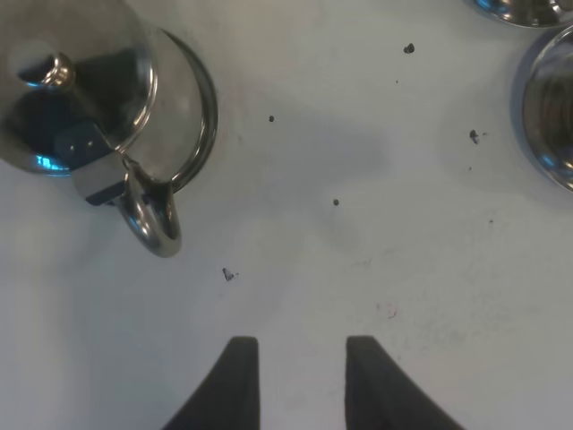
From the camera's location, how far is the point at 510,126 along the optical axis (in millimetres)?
284

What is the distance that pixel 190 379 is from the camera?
292 millimetres

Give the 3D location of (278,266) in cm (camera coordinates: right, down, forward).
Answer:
(-0.7, 2.5, 28.9)

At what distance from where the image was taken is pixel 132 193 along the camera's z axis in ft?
0.682

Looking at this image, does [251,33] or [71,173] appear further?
[251,33]

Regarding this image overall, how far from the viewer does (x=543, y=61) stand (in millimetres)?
278

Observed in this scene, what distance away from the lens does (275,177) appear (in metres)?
0.288

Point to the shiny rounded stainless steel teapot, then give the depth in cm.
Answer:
(81, 89), 19.3 cm

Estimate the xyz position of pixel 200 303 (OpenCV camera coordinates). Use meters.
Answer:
(-0.048, 0.045, 0.291)

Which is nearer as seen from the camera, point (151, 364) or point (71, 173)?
point (71, 173)

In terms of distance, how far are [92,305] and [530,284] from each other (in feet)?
0.758

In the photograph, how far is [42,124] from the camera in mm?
193

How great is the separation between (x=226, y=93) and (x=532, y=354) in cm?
21.1

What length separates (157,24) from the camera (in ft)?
0.944

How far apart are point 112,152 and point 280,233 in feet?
0.372

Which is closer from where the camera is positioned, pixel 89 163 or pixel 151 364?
pixel 89 163

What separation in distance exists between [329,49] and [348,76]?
17mm

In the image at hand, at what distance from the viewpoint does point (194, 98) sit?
10.11 inches
